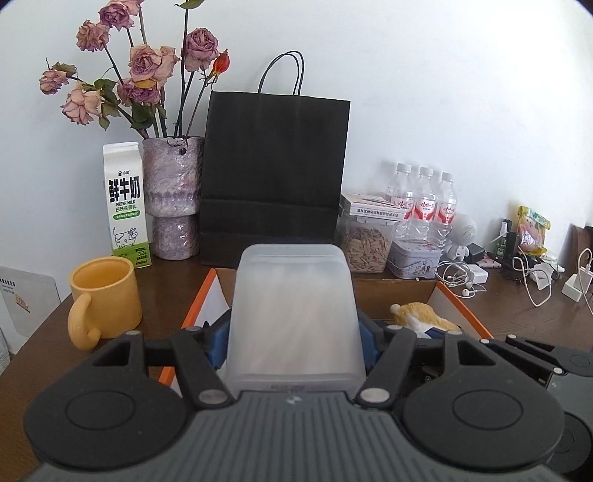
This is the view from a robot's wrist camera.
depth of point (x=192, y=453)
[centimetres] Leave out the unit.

3.8

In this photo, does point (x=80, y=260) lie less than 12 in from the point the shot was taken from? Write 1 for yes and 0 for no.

0

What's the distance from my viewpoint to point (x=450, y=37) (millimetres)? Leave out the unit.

473

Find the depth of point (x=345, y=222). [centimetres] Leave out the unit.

51.6

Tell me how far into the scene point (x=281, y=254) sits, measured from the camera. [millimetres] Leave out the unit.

134

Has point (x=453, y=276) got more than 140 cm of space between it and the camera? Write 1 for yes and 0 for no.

0

